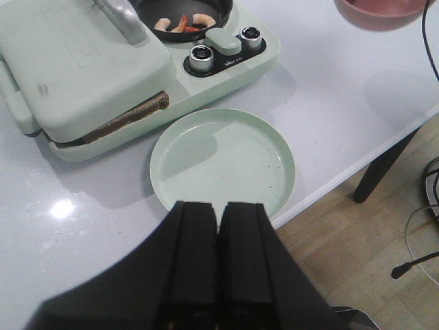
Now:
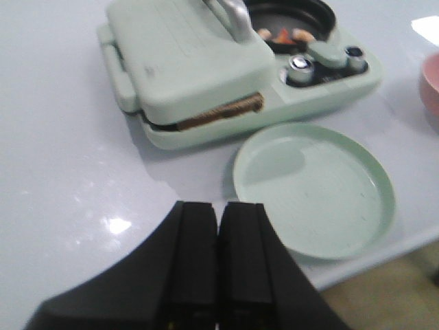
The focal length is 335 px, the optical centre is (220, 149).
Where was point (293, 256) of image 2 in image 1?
hidden
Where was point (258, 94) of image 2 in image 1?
[162, 92]
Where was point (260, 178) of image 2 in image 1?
[179, 170]
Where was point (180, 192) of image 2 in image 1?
[99, 199]
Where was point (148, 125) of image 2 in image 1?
[53, 143]
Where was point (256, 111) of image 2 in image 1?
[163, 109]
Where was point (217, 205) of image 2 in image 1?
[140, 202]
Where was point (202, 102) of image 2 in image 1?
[104, 113]
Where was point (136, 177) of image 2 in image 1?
[53, 193]
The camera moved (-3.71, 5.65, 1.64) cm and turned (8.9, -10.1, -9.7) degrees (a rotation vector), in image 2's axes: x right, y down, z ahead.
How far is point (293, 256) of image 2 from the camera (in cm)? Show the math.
Match in image 1: hidden, so can't triangulate
Estimated depth ≈ 35.5 cm
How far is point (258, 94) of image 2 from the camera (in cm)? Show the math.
Match in image 1: (162, 92)
Lens distortion: small
With the camera's turn undone = (162, 92) rotated by (-8.9, 10.1, 9.7) degrees = (228, 141)
Parallax in y = 141 − 94 = 47 px
Pixels from centre = 141 − 149 = -8 px
Depth = (focal length × move down − pixels from centre × move ahead) / parallax = (335 × 5.65 − (-8) × 1.64) / 47 = (1892.75 − (-13.12)) / 47 = 1905.87 / 47 = 40.6 cm
